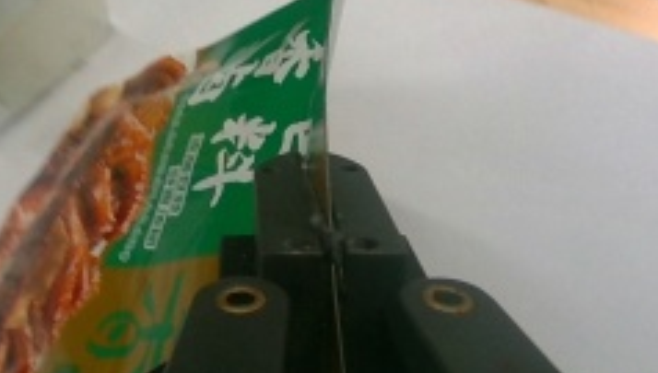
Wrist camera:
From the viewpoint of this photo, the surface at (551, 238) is 233 millimeters away.
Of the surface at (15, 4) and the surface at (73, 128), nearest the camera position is the surface at (73, 128).
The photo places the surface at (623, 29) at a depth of 327 millimeters.
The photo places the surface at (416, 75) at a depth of 285 millimeters.
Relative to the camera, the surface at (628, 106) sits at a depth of 270 millimeters.
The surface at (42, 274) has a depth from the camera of 216 millimeters.
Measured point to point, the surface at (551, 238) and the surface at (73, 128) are 211 millimeters apart.
